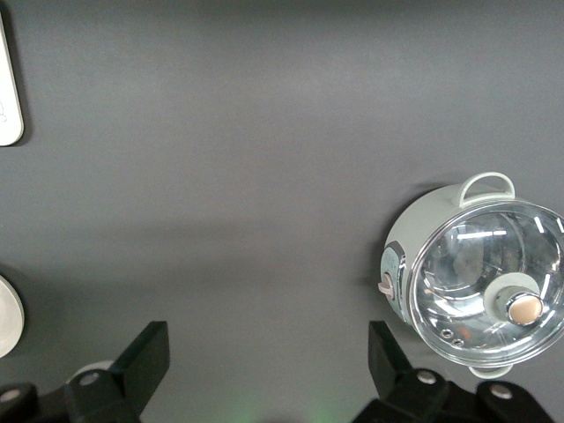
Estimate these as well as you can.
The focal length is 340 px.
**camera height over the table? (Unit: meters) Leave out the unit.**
0.546

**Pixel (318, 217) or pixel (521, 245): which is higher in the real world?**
pixel (521, 245)

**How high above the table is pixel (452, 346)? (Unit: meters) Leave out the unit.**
0.141

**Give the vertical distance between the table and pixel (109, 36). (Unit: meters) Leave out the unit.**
0.000

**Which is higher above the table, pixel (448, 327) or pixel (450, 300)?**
pixel (448, 327)

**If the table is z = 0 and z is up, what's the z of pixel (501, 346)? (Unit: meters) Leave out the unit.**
0.134

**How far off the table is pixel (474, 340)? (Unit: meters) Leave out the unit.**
0.142

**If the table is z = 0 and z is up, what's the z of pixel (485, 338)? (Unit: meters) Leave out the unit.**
0.133

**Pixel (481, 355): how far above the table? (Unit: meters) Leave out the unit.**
0.140

